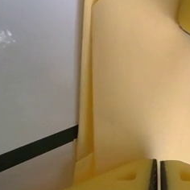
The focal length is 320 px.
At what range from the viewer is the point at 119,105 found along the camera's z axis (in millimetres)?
100

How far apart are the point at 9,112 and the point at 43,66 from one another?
1.3cm

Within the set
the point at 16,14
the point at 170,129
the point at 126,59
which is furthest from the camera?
the point at 170,129

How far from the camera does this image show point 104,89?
3.74 inches

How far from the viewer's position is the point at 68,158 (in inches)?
3.60

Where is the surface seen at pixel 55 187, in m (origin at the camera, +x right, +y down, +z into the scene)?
(-0.010, 0.024, 0.090)

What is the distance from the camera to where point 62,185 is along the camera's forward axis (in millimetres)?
92

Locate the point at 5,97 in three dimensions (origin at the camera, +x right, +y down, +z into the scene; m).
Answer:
(-0.020, 0.000, 0.078)

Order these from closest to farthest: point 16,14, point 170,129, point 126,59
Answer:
point 16,14 < point 126,59 < point 170,129

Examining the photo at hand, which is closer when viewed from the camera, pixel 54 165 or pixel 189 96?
pixel 54 165

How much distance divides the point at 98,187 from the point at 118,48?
1.59 inches

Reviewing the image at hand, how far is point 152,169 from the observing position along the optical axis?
85 millimetres

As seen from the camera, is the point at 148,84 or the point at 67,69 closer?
the point at 67,69

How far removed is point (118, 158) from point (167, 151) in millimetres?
26

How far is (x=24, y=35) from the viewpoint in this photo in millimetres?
78

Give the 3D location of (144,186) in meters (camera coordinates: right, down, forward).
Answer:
(0.012, 0.021, 0.075)

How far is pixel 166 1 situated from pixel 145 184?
2.46 inches

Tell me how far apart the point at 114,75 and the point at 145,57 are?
15mm

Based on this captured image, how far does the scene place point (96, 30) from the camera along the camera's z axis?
90 millimetres

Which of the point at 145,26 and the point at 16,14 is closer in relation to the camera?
the point at 16,14

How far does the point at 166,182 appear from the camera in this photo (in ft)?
0.251

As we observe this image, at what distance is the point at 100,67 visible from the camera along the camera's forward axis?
0.093 meters

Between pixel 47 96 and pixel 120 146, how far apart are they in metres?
0.032
